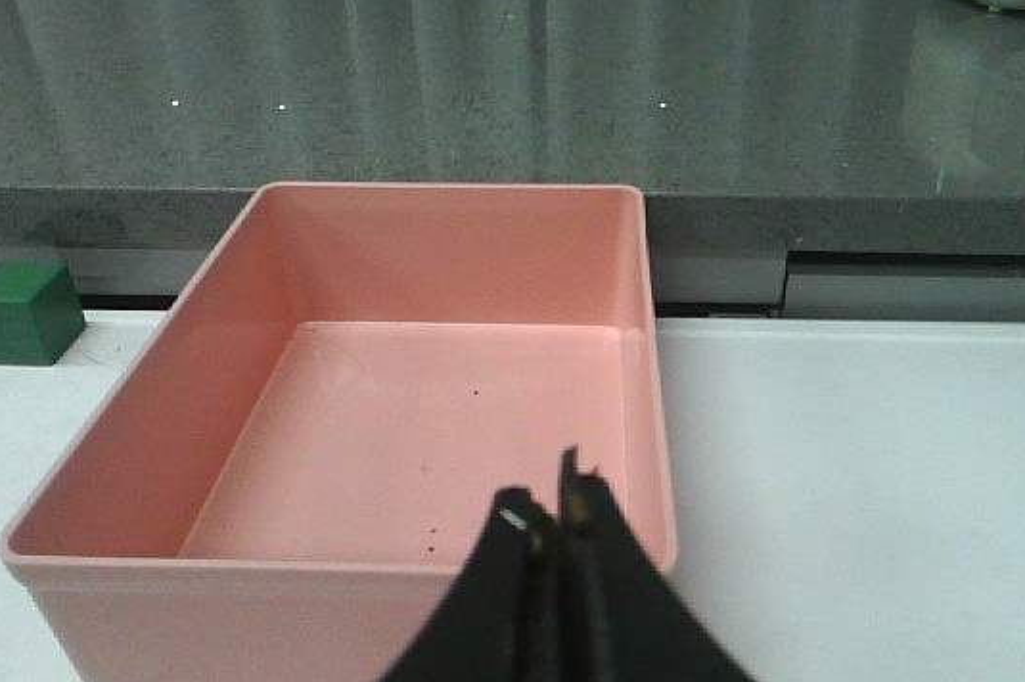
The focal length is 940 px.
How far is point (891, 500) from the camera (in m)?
0.490
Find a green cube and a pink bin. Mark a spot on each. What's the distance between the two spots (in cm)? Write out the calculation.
Green cube: at (20, 311), depth: about 58.4 cm
Pink bin: at (382, 357), depth: about 60.1 cm
Difference in the image plane: about 22.0 cm
Depth difference = 60.1 - 58.4 = 1.7 cm
Straight-line distance = sqrt(difference in the image plane^2 + depth difference^2) = sqrt(22.0^2 + 1.7^2) = 22.1 cm
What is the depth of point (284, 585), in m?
0.327
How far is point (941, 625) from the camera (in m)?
0.424
